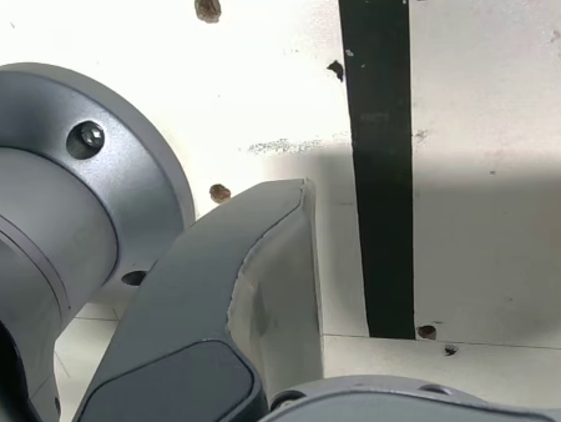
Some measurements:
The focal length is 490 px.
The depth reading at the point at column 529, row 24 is 13.4 centimeters.
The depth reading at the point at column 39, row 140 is 17.2 centimeters.
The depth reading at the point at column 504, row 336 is 19.5 centimeters.
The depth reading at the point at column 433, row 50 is 14.4 centimeters.
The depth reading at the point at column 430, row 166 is 16.4 centimeters.
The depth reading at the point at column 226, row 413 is 6.4 centimeters.
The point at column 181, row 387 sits 6.8 centimeters from the camera.
